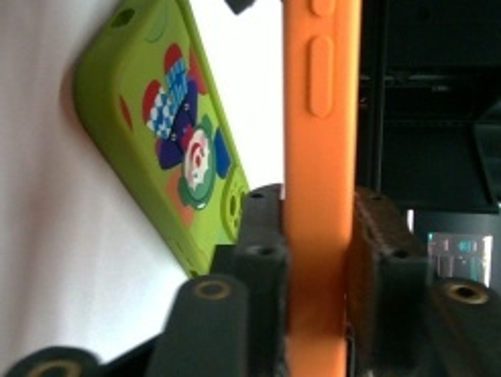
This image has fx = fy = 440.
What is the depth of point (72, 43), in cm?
13.6
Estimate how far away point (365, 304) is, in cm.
7.7
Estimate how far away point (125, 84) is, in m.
0.145
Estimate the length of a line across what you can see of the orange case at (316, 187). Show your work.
True size ≈ 1.2 cm
Opposite edges: (286, 187), (353, 187)
Size in pixels = 353 - 286 = 67 px
